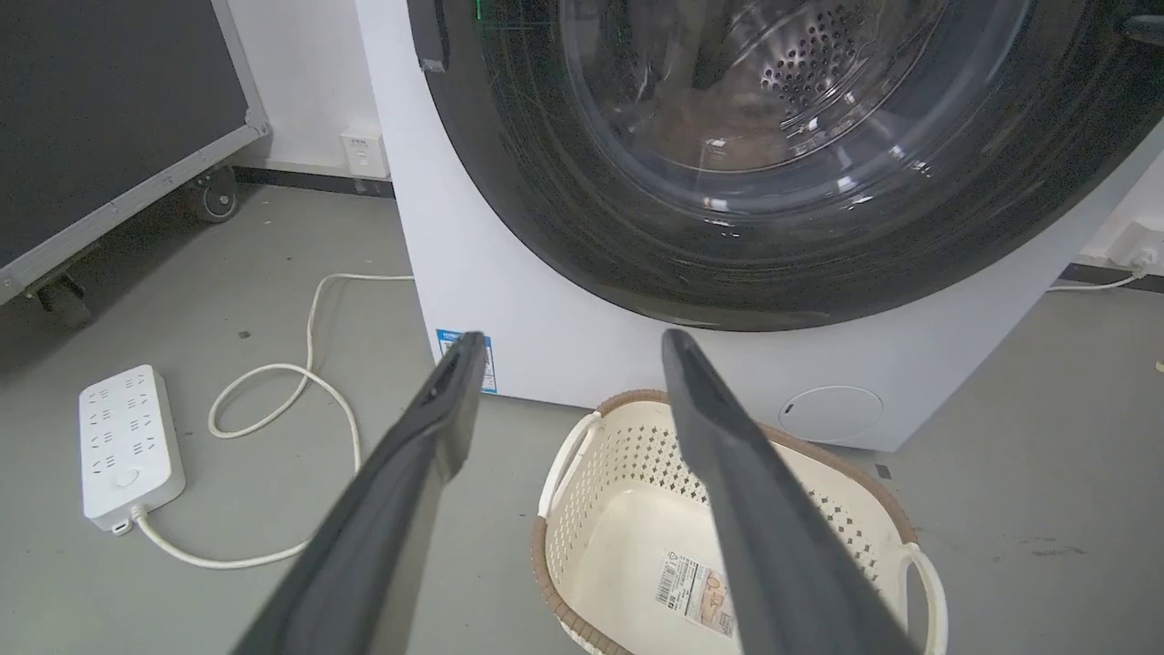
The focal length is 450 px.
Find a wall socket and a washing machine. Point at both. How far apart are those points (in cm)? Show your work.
Wall socket: pixel (364, 153), depth ≈ 100.3 cm
Washing machine: pixel (546, 300), depth ≈ 48.7 cm
Gap across the image ≈ 57.6 cm
Depth gap = 100.3 − 48.7 = 51.6 cm
Total distance = √(gap across the image² + depth gap²) = √(57.6² + 51.6²) = 77.3 cm
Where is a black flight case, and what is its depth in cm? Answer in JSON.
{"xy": [101, 119], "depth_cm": 66.5}
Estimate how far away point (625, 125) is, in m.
0.384
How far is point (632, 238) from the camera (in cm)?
38.8
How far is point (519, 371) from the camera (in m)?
0.573
